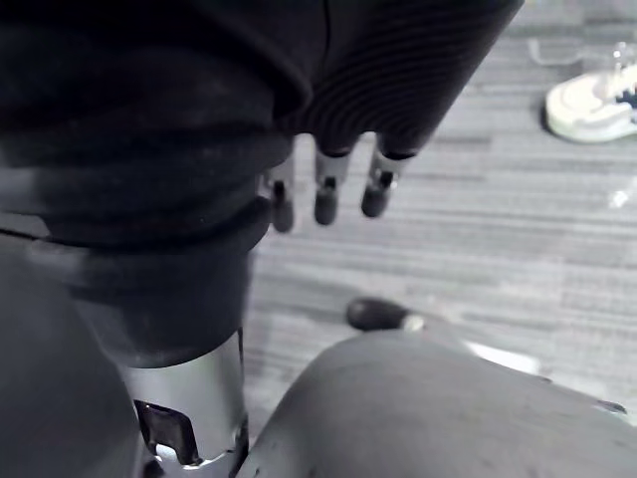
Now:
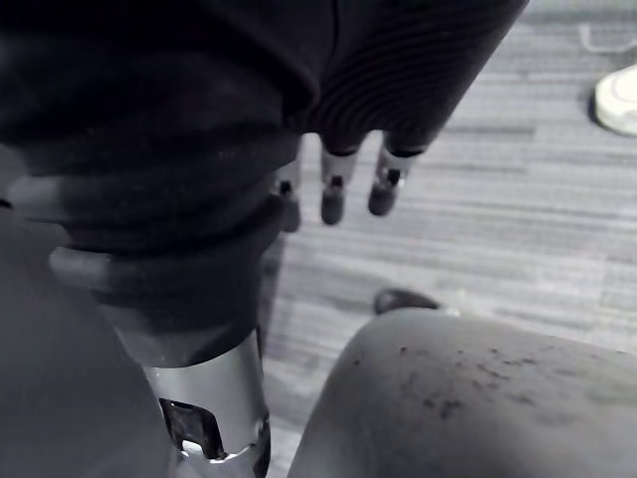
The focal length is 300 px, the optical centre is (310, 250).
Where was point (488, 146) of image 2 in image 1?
[448, 156]
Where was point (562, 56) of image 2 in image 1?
[514, 69]
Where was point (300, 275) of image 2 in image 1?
[271, 286]
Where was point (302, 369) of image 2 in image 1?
[274, 383]
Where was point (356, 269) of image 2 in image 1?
[327, 279]
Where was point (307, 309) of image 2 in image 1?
[279, 321]
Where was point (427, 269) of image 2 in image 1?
[396, 276]
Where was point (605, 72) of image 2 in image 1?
[554, 83]
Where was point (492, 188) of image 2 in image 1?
[454, 196]
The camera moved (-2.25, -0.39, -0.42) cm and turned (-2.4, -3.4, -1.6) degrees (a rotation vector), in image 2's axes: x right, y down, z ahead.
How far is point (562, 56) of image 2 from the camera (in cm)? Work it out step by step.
Same point in image 1: (514, 69)
Lens distortion: small
Without the rotation = (514, 69) rotated by (2.4, 3.4, 1.6) degrees = (553, 49)
Shift in x = 553 - 562 = -9 px, too small to triangulate
Depth by eye ≈ 48.5 cm
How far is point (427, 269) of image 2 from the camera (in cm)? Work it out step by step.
Same point in image 1: (396, 276)
Lens distortion: small
Without the rotation = (396, 276) rotated by (2.4, 3.4, 1.6) degrees = (415, 266)
Shift in x = 415 - 427 = -12 px
Pixels from centre = 415 - 310 = 105 px
Depth = (focal length * move right - pixels from centre * move ahead) / shift = (300 * (-2.25) - 105 * (-0.42)) / (-12) = (-675 - (-44.1)) / (-12) = -630.9 / (-12) = 52.6 cm
